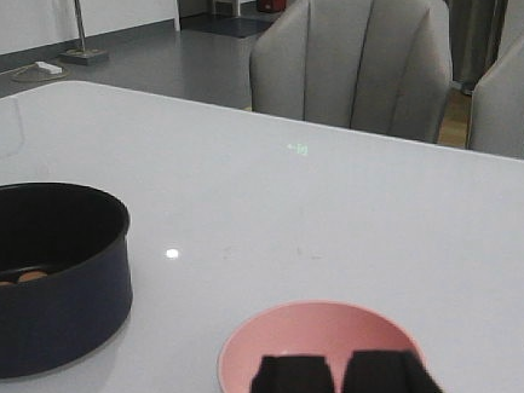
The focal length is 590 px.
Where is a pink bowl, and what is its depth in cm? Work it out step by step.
Pixel: (316, 330)
Edge pixels: (218, 365), (407, 333)
Size in the image = √((407 - 218)² + (365 - 333)²) = 192 px
Physical size ≈ 13.2 cm
Depth = focal length · physical size / size in the image = 590 · 13.2 / 192 = 40.6 cm
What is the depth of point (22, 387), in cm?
43.5
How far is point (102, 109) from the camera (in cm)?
98.7
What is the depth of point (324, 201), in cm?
72.4
